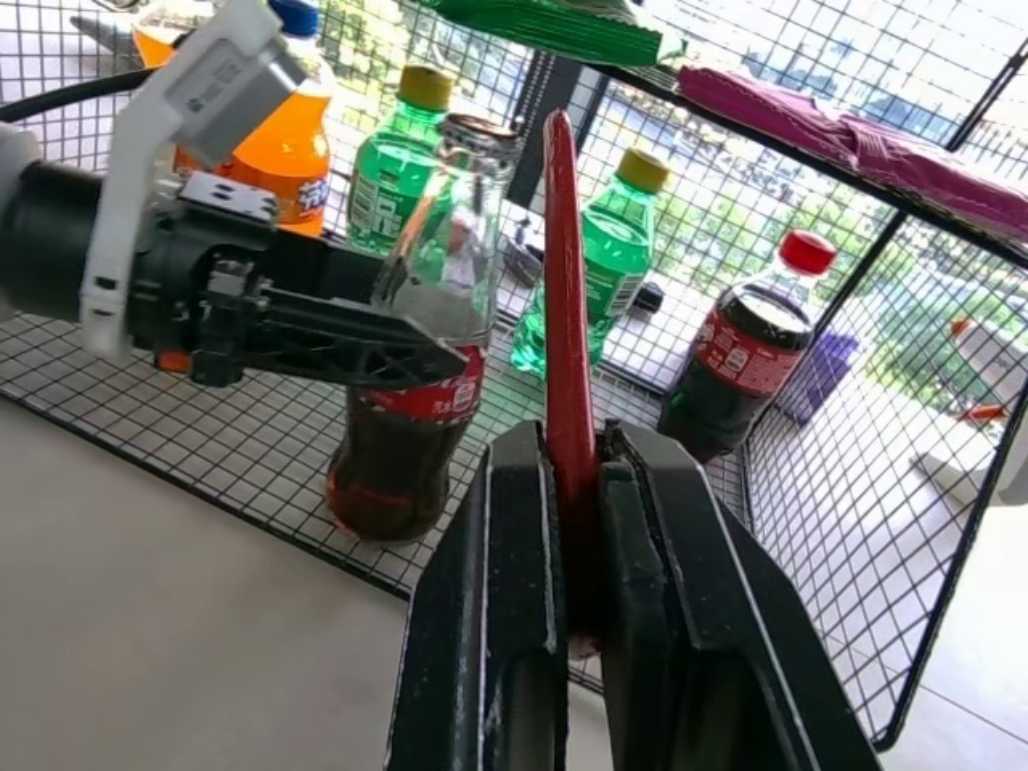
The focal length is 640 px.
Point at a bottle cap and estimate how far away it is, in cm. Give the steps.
Pixel: (808, 252)
Edge pixels: (783, 241), (829, 264)
Apparent size = sqrt((829 - 783)^2 + (264 - 241)^2) = 51 px
True size: about 2.8 cm
Depth = focal length * true size / apparent size = 640 * 2.8 / 51 = 35.1 cm
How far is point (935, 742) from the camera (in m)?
0.306
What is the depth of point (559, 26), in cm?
18.5
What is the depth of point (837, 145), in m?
0.192
